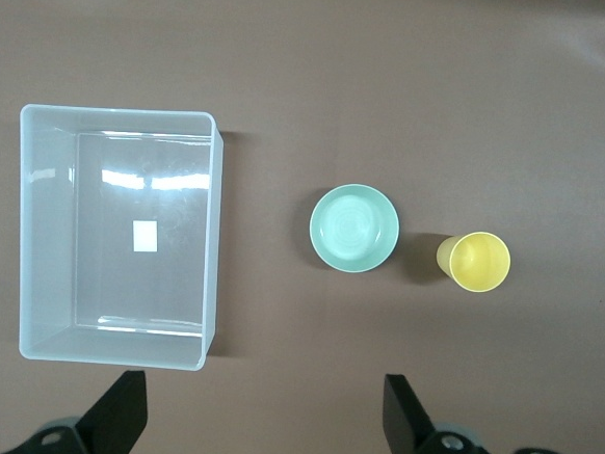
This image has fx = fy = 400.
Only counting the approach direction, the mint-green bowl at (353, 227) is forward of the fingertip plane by 17 inches.
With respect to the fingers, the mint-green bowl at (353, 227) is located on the right.
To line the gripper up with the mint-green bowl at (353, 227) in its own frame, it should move 4 inches right and 2 inches up.
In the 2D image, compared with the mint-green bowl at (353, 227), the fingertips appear lower.
